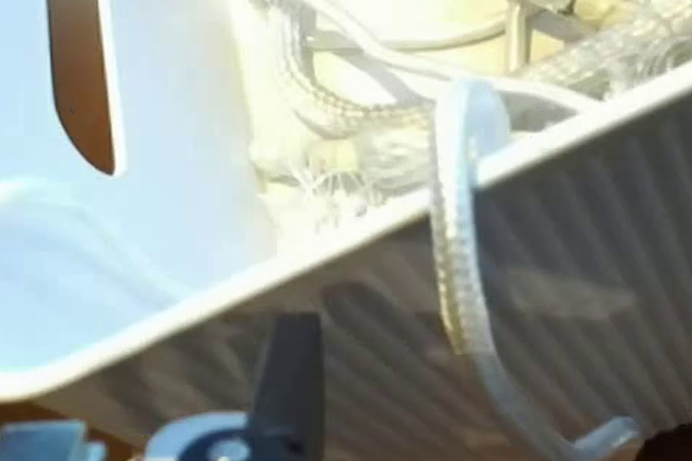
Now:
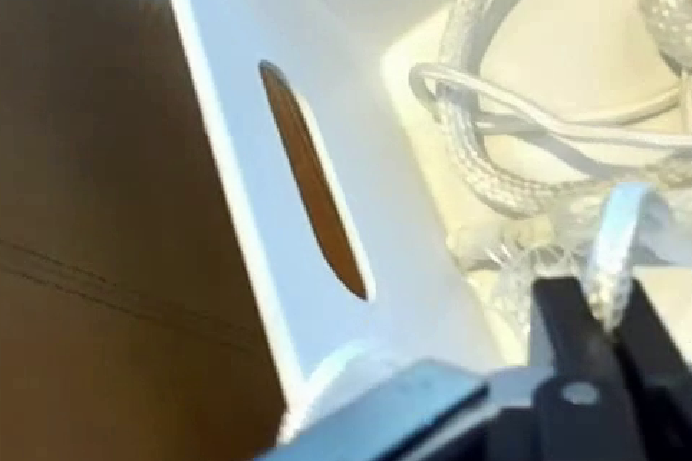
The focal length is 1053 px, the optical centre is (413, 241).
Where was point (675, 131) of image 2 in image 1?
[495, 66]
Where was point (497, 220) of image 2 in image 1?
[305, 137]
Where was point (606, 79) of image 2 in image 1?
[448, 10]
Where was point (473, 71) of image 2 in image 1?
out of view
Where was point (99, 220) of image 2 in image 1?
out of view
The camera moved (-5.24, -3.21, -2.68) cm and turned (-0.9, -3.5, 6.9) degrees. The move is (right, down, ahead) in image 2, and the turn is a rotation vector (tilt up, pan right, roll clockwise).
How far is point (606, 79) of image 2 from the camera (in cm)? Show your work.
In image 1: (448, 10)
Lens distortion: small
With the camera's turn undone = (448, 10) rotated by (0.9, 3.5, -6.9) degrees = (483, -15)
Disparity in x = 483 − 606 = -123 px
Pixels from centre = 483 − 413 = 70 px
Depth = (focal length × move right − pixels from centre × move ahead) ÷ disparity = (1053 × (-5.24) − 70 × (-2.68)) ÷ (-123) = (-5517.72 − (-187.6)) ÷ (-123) = -5330.12 ÷ (-123) = 43.3 cm
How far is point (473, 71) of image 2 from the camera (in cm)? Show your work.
In image 1: out of view, so can't triangulate
Depth by eye ≈ 46.0 cm
